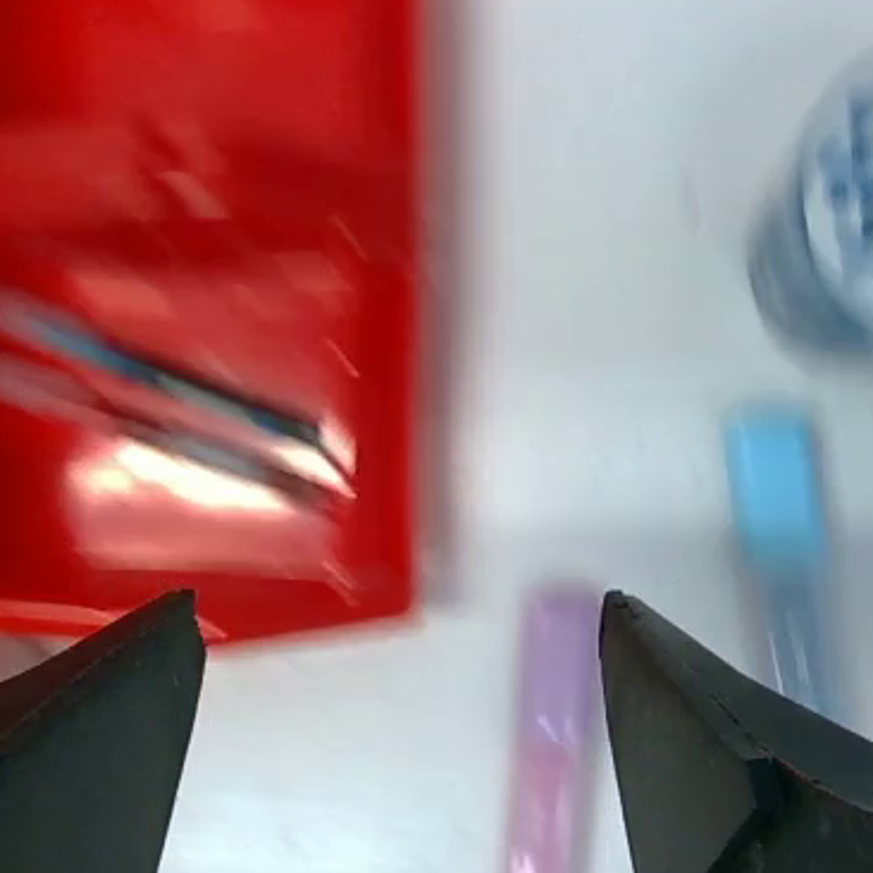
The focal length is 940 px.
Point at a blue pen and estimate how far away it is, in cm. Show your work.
Position in the image: (771, 437)
Edge pixels: (744, 566), (829, 556)
Size in the image = √((829 − 744)² + (566 − 556)²) = 86 px
Actual size ≈ 2.4 cm
Distance from the camera = focal length × actual size ÷ size in the image = 940 × 2.4 ÷ 86 = 26.2 cm
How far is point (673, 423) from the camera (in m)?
0.28
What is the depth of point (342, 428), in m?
0.29
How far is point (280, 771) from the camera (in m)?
0.31
